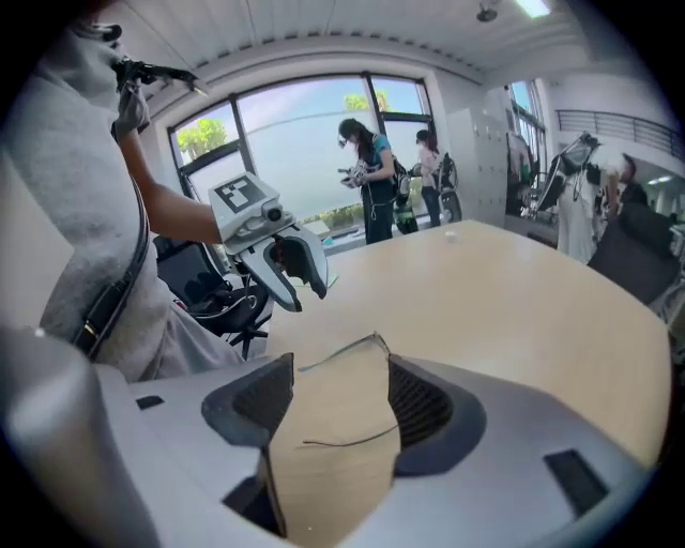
**Question:** Determine the distance from point (377, 204) to point (325, 319).
(1) 76 cm
(2) 126 cm
**Answer:** 2

**Question:** Determine the distance from point (398, 153) to point (317, 150).
(1) 110 cm
(2) 63 cm
**Answer:** 1

**Question:** Determine the distance from point (323, 286) to point (440, 351).
(1) 94 cm
(2) 22 cm
(3) 36 cm
(4) 58 cm
**Answer:** 2

**Question:** farther from camera: point (317, 150) or point (377, 204)?
(1) point (377, 204)
(2) point (317, 150)
**Answer:** 2

**Question:** I want the one farther from the camera, point (323, 286) or point (289, 209).
(1) point (289, 209)
(2) point (323, 286)
**Answer:** 1

**Question:** How much distance separates the camera from point (440, 351)?
(1) 39 cm
(2) 23 cm
**Answer:** 2

**Question:** Estimate the camera's range to point (325, 319).
(1) 51 cm
(2) 72 cm
(3) 36 cm
**Answer:** 3

**Question:** How far into the scene is point (398, 153), counting from the camera?
(1) 591 cm
(2) 184 cm
(3) 102 cm
(4) 329 cm
**Answer:** 2

